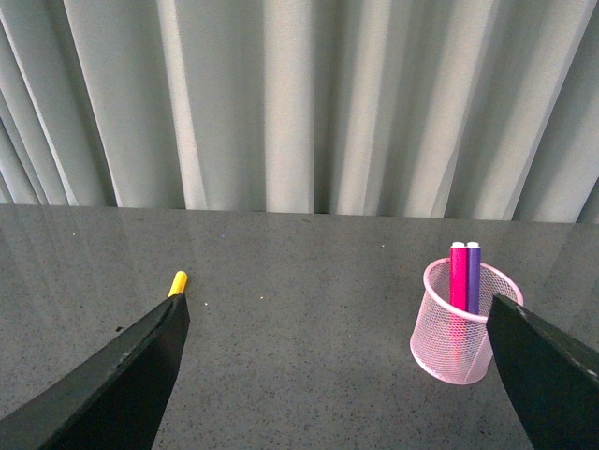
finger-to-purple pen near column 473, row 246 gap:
12.0 inches
